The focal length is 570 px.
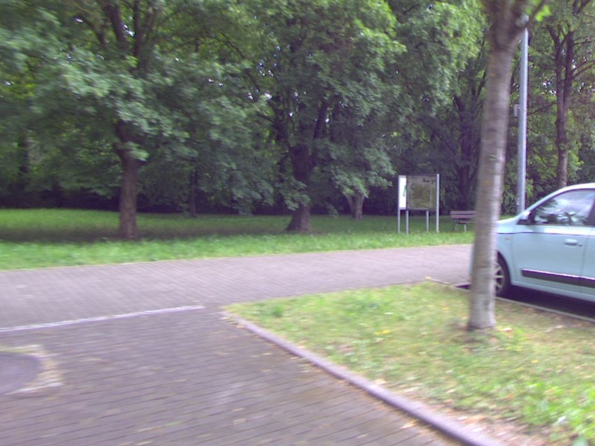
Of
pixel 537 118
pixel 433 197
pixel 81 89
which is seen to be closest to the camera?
pixel 81 89

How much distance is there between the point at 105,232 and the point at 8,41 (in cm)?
834

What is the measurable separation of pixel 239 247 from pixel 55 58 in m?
4.38

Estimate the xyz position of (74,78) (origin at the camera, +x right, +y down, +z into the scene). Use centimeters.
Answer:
(-372, -236, 1019)

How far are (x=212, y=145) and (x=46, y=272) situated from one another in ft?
17.9

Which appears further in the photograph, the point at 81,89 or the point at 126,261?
the point at 81,89

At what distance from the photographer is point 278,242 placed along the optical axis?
40.6ft

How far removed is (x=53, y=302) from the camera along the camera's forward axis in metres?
6.35

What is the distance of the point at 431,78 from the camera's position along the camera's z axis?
524 inches

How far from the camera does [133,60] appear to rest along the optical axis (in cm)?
1293

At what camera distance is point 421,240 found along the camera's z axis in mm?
13055

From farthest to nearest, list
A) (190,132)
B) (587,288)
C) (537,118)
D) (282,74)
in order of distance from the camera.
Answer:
(537,118)
(190,132)
(282,74)
(587,288)

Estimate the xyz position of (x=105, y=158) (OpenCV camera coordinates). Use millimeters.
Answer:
(-4601, -1529, 14683)

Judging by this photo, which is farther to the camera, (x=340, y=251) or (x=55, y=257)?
(x=340, y=251)

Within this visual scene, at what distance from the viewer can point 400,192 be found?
63.7ft

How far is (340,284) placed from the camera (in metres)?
7.54

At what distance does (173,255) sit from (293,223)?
26.0 ft

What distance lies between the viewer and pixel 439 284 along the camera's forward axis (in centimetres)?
767

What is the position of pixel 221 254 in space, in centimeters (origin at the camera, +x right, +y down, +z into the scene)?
(-126, 51, 1010)

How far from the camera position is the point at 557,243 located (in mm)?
6466

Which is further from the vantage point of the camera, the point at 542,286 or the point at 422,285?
the point at 422,285

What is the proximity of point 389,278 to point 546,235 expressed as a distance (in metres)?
2.24

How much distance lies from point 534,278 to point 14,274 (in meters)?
6.54
